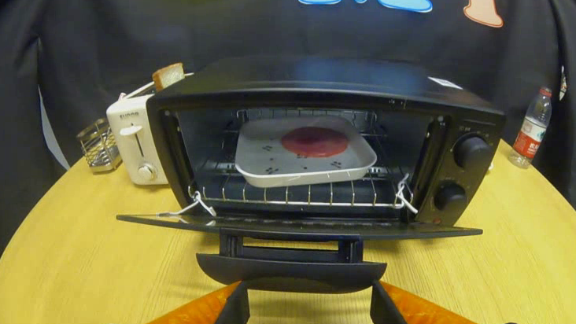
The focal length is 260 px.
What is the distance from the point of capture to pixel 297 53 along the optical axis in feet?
2.03

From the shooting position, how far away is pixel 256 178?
240mm

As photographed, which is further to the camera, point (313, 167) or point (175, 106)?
point (313, 167)

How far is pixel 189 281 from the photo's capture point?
0.731 ft

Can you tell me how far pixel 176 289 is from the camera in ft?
0.70

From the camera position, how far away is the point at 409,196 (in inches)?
8.93

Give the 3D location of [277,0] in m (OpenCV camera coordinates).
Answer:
(-0.041, -0.482, 0.540)

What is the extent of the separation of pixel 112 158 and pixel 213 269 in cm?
42.9

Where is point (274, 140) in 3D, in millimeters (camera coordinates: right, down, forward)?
(-17, -30, 306)

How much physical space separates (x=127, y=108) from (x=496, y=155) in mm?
686

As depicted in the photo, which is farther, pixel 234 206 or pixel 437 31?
pixel 437 31

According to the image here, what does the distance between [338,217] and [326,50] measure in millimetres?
544

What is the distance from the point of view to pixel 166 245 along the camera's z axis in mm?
267

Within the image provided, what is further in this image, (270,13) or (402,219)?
(270,13)

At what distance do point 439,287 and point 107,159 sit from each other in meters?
0.59

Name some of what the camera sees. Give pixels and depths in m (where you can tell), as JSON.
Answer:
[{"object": "pale wood counter", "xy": [78, 265]}, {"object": "toaster oven", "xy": [326, 147], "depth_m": 0.288}, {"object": "white toaster", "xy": [138, 138], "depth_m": 0.314}]

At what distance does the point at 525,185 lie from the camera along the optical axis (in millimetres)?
339

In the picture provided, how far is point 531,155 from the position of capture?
365mm
